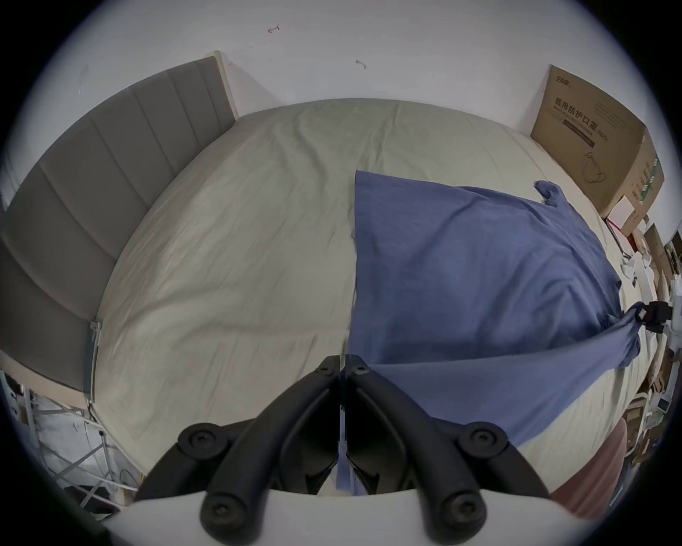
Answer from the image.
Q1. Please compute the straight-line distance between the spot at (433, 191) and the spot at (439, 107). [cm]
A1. Roughly 70.3 cm in a straight line.

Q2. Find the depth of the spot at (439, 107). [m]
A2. Depth: 0.588 m.

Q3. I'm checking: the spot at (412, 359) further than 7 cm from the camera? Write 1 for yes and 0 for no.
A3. 1

